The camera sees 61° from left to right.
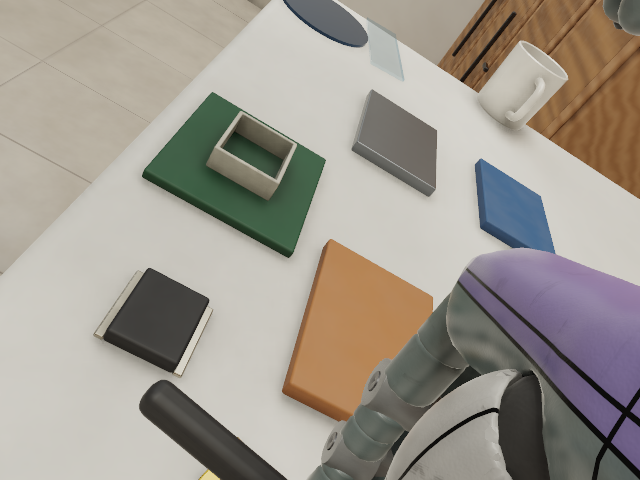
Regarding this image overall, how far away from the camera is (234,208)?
0.365m

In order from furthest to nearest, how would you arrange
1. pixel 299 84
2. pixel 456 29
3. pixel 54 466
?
1. pixel 456 29
2. pixel 299 84
3. pixel 54 466

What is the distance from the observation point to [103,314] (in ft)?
0.899

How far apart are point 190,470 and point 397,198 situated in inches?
12.52

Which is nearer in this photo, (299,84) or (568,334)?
(568,334)

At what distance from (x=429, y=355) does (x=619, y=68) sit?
3.848ft

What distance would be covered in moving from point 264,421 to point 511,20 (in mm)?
1859

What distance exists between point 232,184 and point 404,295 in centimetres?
14.4

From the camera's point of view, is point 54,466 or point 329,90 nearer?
point 54,466

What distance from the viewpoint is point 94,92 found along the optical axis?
1.604 m

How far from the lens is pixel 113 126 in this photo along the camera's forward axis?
1.547 m

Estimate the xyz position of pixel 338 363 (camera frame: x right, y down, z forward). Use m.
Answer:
(0.011, 0.071, 0.314)

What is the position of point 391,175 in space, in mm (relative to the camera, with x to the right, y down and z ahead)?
(68, -62, 523)

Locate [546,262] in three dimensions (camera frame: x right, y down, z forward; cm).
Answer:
(4.7, 0.5, 11.3)

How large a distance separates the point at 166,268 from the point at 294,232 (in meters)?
0.099

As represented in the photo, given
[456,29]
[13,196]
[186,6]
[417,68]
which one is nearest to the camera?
[417,68]

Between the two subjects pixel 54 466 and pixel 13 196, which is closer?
pixel 54 466

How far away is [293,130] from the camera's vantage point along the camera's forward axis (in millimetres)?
487

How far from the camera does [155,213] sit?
33.7cm

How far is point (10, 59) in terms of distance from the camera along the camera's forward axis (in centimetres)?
151.8

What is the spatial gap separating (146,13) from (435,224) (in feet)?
6.316

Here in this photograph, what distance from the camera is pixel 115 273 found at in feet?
0.963

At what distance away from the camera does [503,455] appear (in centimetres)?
8.3
